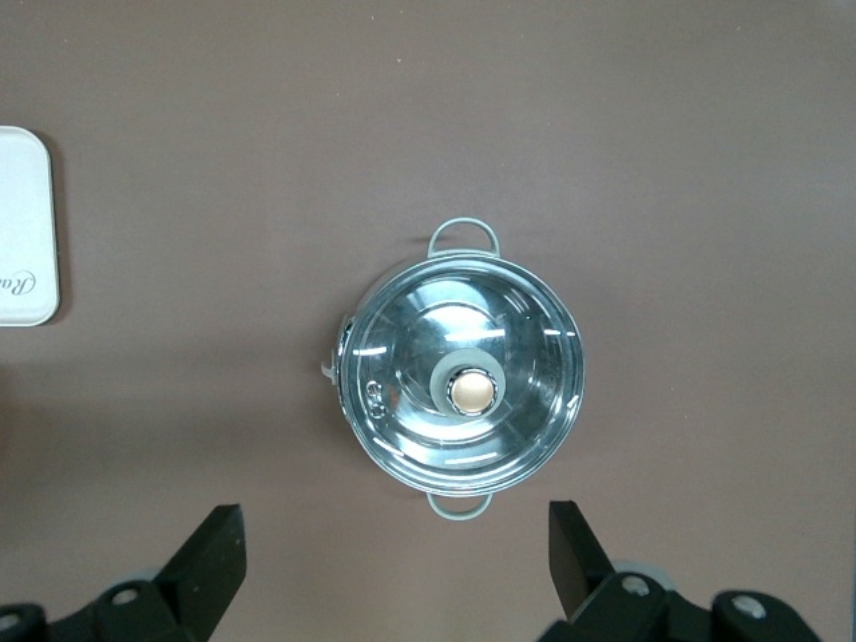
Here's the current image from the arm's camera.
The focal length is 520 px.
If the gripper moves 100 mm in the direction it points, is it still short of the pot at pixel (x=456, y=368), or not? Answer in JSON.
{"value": true}
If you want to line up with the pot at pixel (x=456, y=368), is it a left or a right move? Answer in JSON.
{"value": "right"}
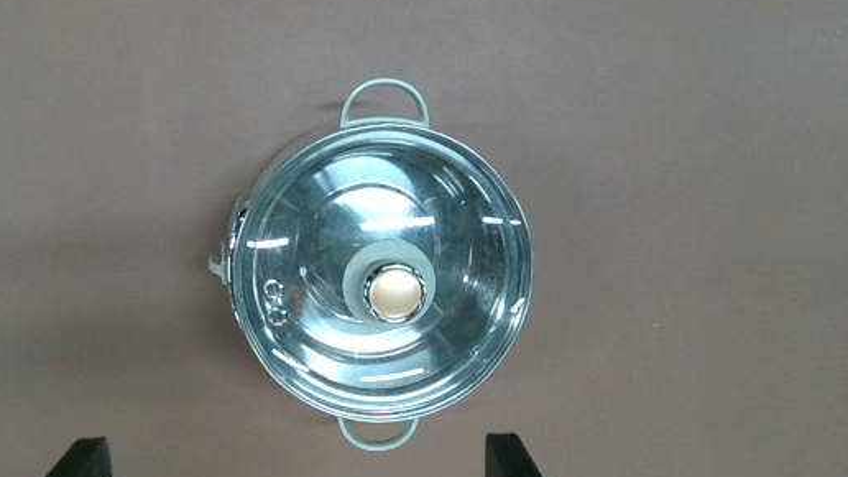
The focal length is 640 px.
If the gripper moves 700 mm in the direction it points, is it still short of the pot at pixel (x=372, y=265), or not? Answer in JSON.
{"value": false}
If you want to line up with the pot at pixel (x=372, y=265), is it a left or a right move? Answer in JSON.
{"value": "right"}
